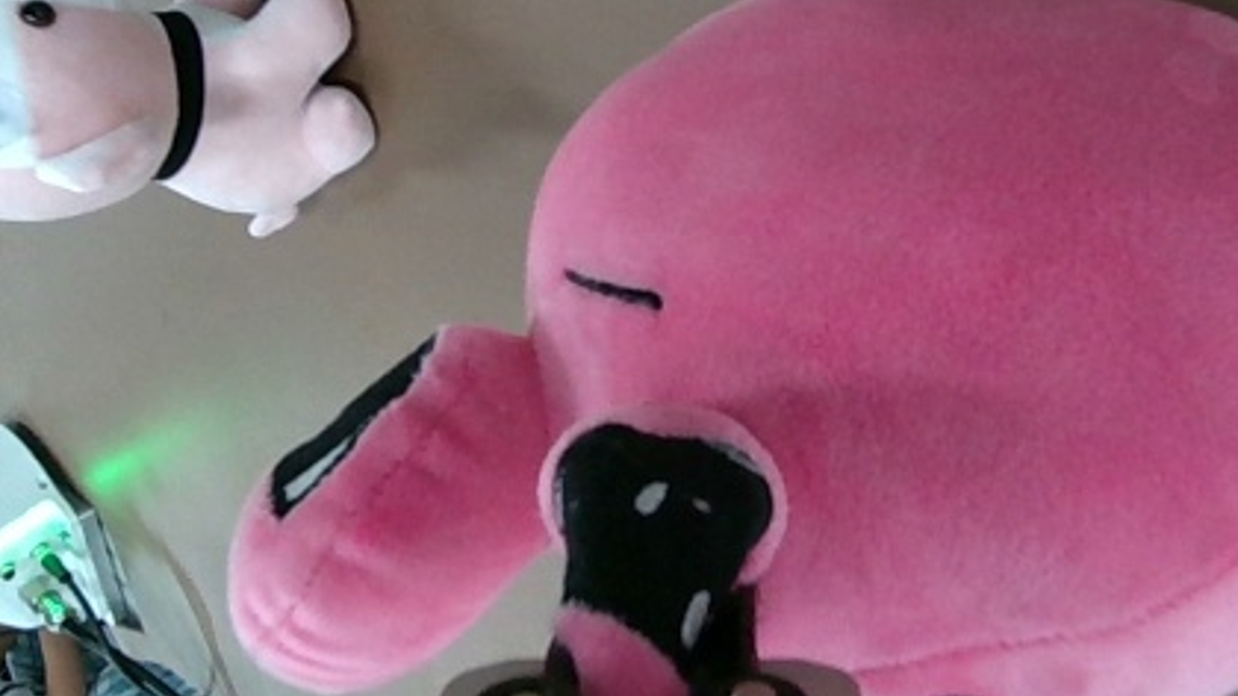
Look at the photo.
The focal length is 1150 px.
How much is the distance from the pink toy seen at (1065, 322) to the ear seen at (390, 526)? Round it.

I get 4 inches.

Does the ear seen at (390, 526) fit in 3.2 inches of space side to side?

Yes.

